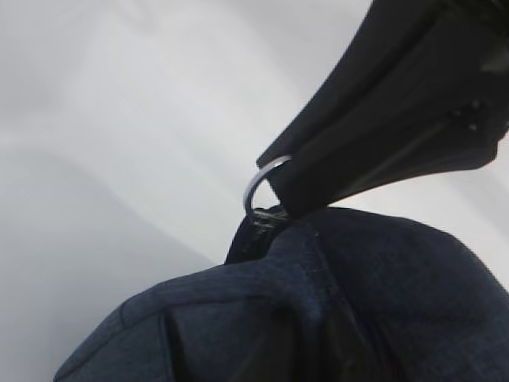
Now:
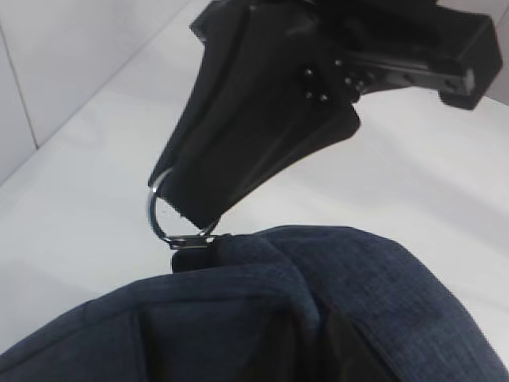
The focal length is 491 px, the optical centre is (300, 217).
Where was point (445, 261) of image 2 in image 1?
[478, 222]
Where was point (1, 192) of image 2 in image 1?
out of view
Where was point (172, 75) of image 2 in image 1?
out of view
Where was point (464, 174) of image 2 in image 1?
out of view
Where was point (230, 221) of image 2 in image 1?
[285, 105]
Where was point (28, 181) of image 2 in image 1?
out of view
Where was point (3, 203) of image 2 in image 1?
out of view
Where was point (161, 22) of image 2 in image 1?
out of view
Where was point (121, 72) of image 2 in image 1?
out of view
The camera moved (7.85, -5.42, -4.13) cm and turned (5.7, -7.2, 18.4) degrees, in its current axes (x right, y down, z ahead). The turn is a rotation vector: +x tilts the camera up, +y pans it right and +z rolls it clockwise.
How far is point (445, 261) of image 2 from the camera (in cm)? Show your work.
Same point in image 1: (478, 222)
Lens distortion: small
With the camera's turn undone = (478, 222) rotated by (-5.7, 7.2, -18.4) degrees = (550, 202)
Disparity in x = 550 - 445 = 105 px
Pixels from centre = 550 - 300 = 250 px
Depth = (focal length · move right - pixels from centre · move ahead) / disparity = (491 · 7.85 - 250 · (-4.13)) / 105 = (3854.35 - (-1032.5)) / 105 = 4886.85 / 105 = 46.5 cm
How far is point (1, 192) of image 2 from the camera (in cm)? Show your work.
Same point in image 1: out of view, so can't triangulate
Depth ≈ 42.0 cm
